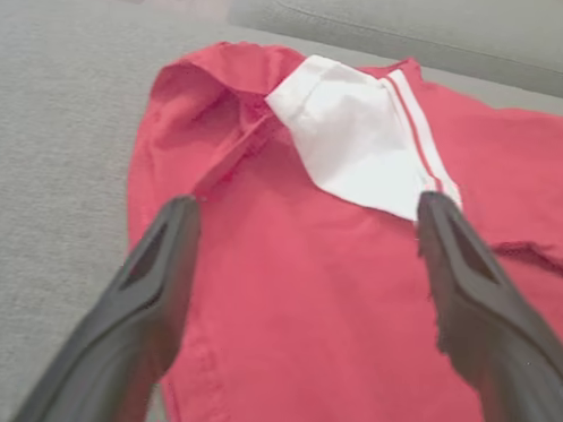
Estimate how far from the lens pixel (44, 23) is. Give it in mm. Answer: Around 398 millimetres.
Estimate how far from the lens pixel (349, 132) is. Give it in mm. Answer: Approximately 314 millimetres.
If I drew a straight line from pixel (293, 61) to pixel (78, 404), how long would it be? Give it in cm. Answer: approx 29.2 centimetres
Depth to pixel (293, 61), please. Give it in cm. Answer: Close to 33.4 centimetres.
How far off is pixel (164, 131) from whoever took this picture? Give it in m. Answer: Roughly 0.293 metres.
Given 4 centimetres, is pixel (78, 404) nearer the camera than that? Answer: no
